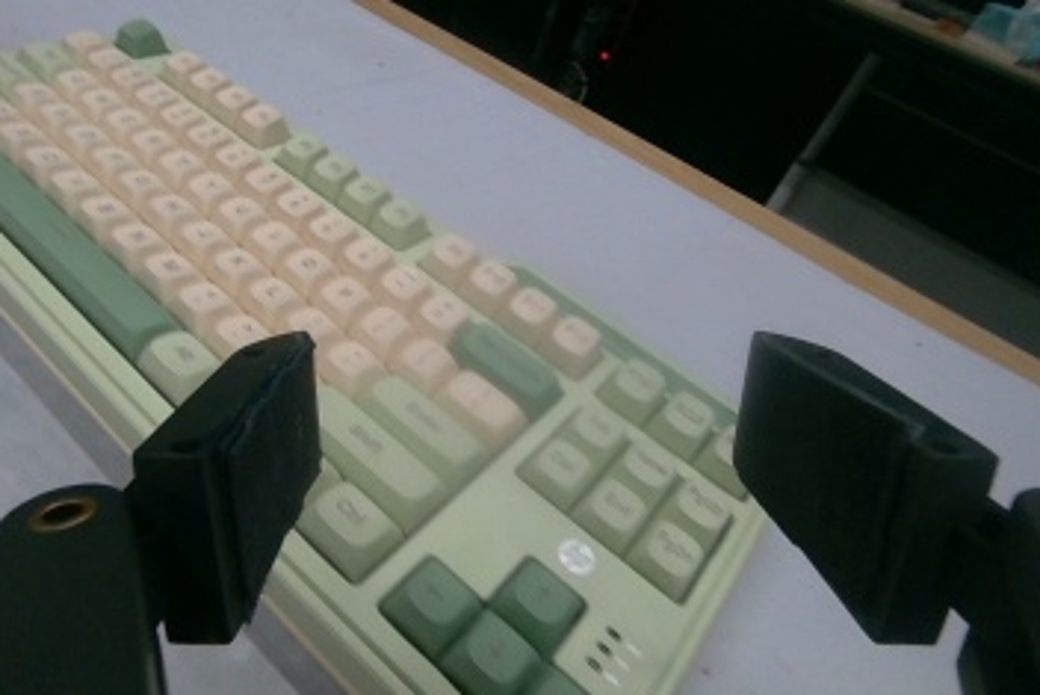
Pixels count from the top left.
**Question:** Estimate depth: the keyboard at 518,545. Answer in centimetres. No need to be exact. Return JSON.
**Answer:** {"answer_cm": 17}

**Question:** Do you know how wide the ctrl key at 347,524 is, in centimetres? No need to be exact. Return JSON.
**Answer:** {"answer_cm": 2}

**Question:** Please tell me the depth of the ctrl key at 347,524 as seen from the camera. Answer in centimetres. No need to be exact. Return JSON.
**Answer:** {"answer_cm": 16}

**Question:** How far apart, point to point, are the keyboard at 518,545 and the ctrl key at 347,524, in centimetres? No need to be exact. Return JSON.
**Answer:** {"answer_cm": 5}

